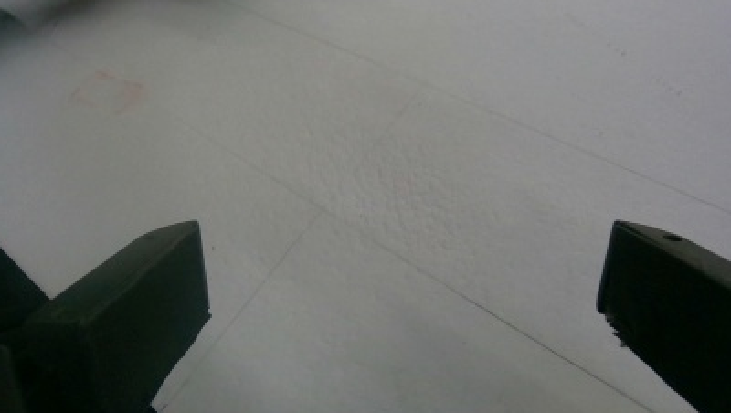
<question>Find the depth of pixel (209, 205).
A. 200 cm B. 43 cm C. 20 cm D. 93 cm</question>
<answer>C. 20 cm</answer>
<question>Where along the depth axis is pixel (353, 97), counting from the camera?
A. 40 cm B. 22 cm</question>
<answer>B. 22 cm</answer>
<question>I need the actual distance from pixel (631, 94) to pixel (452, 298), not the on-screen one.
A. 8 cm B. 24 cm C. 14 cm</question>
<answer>C. 14 cm</answer>
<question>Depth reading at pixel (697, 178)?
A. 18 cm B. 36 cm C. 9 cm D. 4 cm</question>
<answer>A. 18 cm</answer>
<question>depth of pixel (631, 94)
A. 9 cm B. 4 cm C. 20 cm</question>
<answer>C. 20 cm</answer>
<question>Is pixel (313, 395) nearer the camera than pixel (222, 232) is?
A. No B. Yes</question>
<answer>B. Yes</answer>
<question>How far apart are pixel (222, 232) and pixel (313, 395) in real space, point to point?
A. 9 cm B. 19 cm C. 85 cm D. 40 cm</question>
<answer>A. 9 cm</answer>
